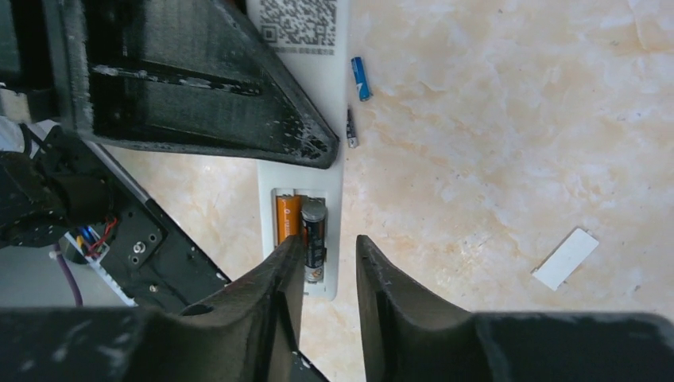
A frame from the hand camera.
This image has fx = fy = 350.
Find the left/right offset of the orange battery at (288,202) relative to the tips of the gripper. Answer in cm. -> Estimate: 1.6 centimetres left.
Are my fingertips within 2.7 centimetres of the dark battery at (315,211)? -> Yep.
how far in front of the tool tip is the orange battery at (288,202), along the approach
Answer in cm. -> Around 1.0 centimetres forward.
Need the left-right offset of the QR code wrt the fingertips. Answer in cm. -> About 0.9 centimetres left.
